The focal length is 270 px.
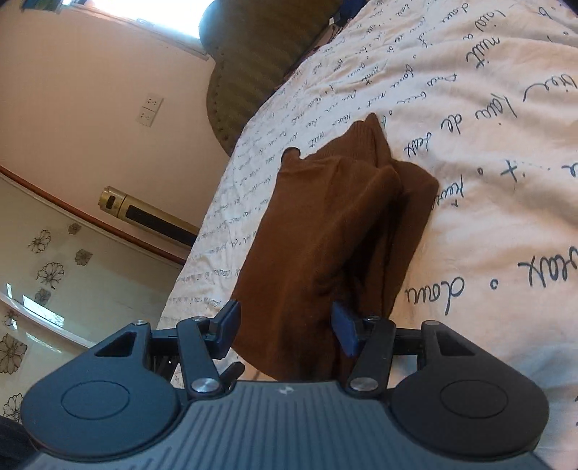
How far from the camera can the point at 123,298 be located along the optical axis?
1152 millimetres

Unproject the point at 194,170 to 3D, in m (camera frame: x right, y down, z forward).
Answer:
(-0.500, -0.398, 1.347)

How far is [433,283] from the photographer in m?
0.142

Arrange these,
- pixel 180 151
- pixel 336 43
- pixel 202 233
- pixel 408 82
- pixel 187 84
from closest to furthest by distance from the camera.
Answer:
pixel 408 82, pixel 336 43, pixel 202 233, pixel 187 84, pixel 180 151

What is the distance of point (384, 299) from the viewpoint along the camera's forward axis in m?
0.165

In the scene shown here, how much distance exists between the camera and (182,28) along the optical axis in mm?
976

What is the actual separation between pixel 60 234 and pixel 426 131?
65.72 inches

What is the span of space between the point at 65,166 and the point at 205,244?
4.148ft

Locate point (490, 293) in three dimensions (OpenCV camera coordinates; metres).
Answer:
(0.101, 0.024, 0.105)

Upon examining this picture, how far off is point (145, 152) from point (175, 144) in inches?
7.11

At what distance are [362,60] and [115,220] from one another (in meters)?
1.556

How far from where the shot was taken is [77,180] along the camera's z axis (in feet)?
3.974

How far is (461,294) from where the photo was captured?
121mm

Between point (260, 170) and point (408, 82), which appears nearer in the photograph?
point (408, 82)

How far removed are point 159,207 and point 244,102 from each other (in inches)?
29.27

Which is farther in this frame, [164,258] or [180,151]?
[164,258]

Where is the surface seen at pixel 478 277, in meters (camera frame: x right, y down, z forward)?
(0.100, 0.017, 0.115)

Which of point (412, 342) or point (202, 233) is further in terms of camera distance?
point (202, 233)

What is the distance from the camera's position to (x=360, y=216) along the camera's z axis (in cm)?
14.7

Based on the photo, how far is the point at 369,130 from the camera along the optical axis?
256 mm

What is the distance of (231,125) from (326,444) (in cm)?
138.5

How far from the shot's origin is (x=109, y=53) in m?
0.920

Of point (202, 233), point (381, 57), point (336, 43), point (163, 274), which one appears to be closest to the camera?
point (381, 57)
